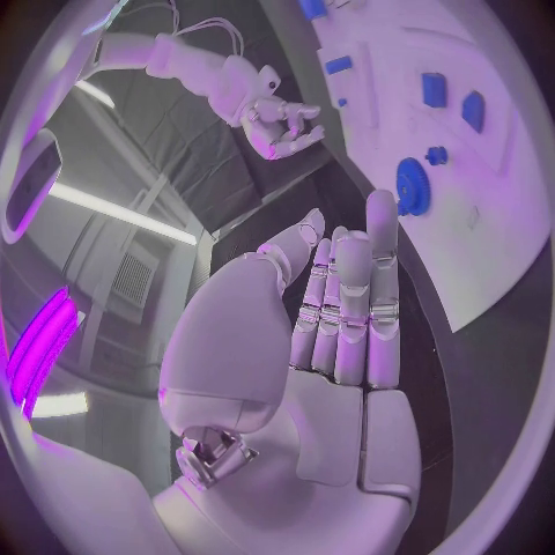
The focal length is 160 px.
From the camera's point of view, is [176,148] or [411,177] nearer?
[411,177]

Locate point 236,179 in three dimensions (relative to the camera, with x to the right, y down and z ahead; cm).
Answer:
(-31.8, -58.0, 104.8)

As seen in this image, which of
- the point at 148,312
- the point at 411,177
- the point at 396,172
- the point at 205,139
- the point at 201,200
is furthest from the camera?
the point at 148,312

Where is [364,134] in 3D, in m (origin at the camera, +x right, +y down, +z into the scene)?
(0.140, -0.192, 0.199)

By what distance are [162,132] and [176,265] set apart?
1446mm

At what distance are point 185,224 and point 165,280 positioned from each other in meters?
0.77

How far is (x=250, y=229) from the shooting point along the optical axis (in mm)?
1217

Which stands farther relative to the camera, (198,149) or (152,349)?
(152,349)

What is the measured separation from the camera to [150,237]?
1.76 meters

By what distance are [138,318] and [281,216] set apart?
6.132 feet

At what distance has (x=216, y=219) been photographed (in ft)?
4.16

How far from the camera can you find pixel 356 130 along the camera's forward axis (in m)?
0.21

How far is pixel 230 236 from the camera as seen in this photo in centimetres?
132.9

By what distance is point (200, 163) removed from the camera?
913 mm

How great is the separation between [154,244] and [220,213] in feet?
4.58

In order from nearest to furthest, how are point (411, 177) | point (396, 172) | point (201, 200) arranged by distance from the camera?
point (411, 177)
point (396, 172)
point (201, 200)

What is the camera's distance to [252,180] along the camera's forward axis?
42.14 inches

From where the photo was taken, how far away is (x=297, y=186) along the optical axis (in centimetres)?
110.4

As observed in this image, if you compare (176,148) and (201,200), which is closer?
(176,148)

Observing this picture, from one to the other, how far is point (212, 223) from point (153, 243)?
1281 mm

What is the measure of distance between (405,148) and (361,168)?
5.36 inches

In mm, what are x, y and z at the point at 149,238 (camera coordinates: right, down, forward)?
(-1813, -450, 1741)

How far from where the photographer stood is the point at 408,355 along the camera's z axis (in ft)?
1.56
